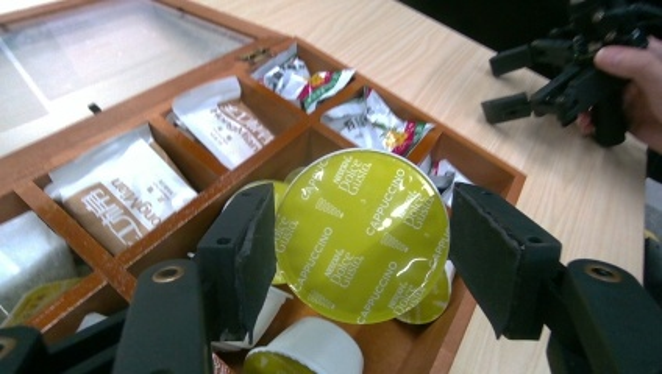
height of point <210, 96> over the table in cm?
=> approximately 5 centimeters
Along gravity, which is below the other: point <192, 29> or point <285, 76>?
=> point <192, 29>
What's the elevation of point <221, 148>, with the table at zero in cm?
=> approximately 4 centimeters
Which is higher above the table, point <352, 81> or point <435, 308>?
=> point <352, 81>
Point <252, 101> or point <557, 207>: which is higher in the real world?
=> point <252, 101>
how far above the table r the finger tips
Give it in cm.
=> approximately 9 centimeters
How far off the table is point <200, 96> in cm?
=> approximately 5 centimeters
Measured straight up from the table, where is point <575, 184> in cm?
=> approximately 0 centimeters
